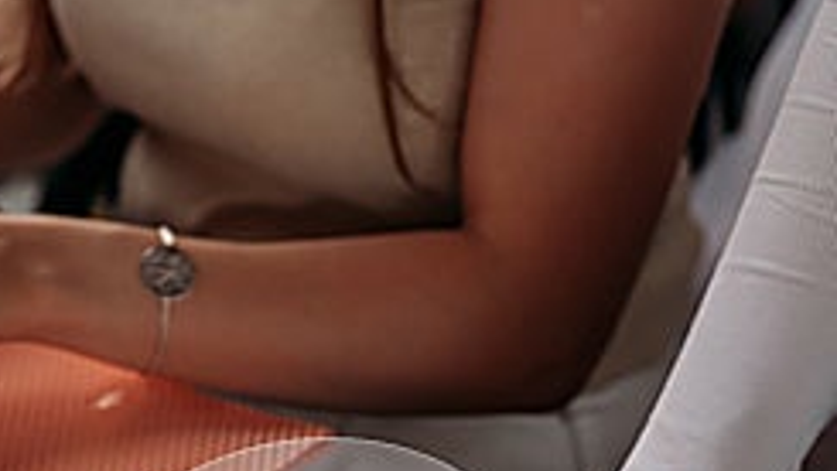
Operator: Work out how long the gold bracelet is.
Robot: 6 centimeters
Operator: What depth does the camera see the gold bracelet at?
Robot: 168 centimeters
